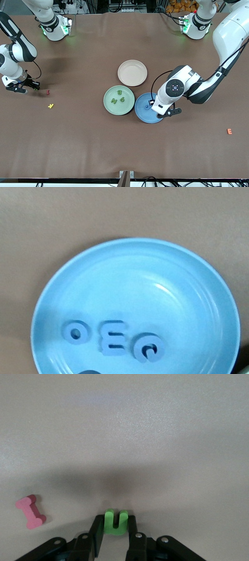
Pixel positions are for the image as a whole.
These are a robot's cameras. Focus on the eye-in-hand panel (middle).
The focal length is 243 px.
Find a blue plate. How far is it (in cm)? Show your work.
Pixel: (164, 295)
Opposite edges: (42, 292), (237, 352)
Span in the image = sqrt((237 - 42)^2 + (352 - 292)^2) = 204 px
Real span: about 18.8 cm
Distance = focal length * real span / span in the image = 243 * 18.8 / 204 = 22.4 cm
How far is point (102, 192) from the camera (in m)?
0.220
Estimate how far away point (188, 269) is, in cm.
21.7
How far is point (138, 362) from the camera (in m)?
0.255
